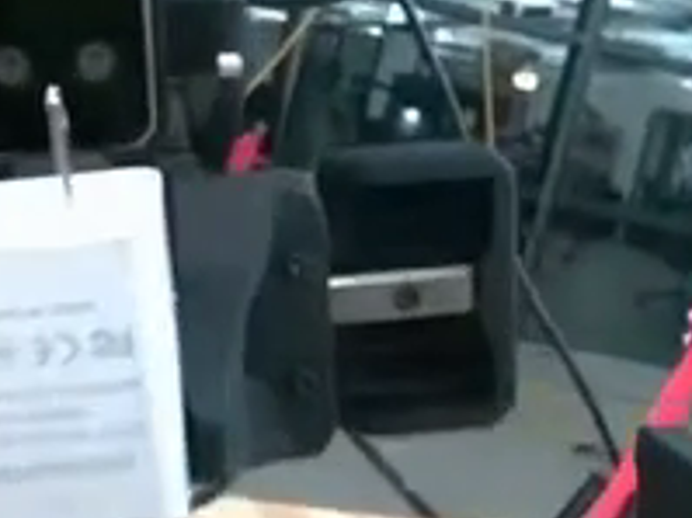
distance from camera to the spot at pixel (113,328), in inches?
5.7
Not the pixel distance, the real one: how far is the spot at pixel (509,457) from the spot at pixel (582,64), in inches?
72.4
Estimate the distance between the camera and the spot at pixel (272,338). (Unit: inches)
8.6
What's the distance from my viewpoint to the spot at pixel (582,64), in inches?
196.4
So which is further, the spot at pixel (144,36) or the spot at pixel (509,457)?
spot at pixel (509,457)
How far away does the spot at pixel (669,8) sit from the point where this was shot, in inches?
198.6
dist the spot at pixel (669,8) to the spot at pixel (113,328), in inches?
204.4
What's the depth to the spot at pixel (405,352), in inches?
10.0
